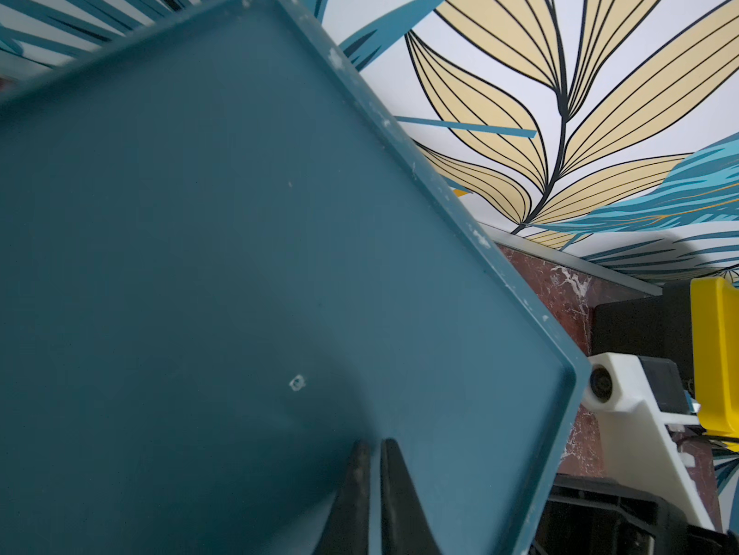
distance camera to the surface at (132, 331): 7.8 centimetres
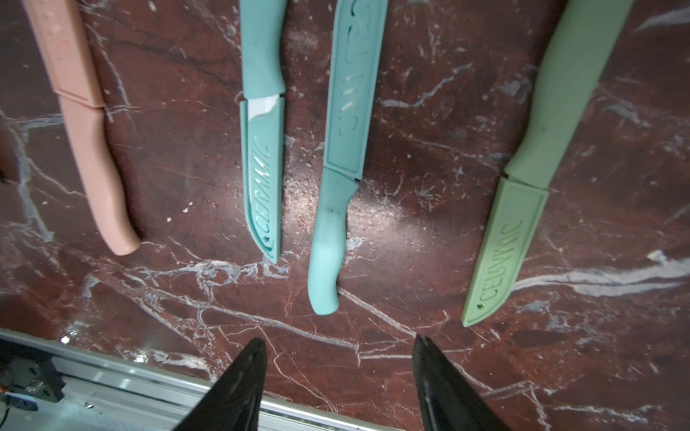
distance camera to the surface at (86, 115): 12.3 centimetres
